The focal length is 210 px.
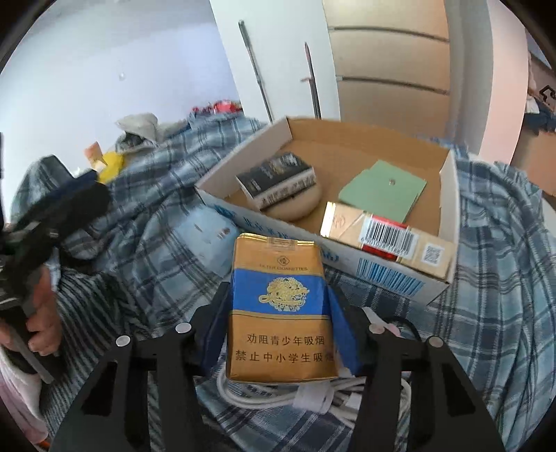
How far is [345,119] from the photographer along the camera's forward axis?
888mm

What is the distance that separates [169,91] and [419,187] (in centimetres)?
298.3

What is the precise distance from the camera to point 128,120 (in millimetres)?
368

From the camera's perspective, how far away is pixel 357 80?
0.706 meters

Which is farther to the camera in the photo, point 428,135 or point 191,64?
point 191,64

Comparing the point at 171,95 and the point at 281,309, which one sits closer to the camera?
the point at 281,309

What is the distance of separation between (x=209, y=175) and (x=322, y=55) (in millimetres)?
1393

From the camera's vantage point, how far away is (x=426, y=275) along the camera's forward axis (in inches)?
4.11

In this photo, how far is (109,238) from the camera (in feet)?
0.724

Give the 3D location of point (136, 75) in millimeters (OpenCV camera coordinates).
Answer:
(-1637, -1820, 1568)

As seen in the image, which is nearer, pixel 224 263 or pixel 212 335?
pixel 212 335

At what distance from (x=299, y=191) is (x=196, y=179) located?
0.155 meters

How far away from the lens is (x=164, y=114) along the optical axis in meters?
2.157

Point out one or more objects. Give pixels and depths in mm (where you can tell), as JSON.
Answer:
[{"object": "soft gold-and-blue cigarette pack", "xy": [280, 313], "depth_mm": 100}, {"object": "coiled white cable", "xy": [278, 393]}]

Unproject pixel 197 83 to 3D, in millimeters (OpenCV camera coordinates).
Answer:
(-1116, -2091, 2324)

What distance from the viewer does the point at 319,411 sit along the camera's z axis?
0.090m

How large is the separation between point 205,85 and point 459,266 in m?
3.367

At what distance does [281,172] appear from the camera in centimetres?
19.3
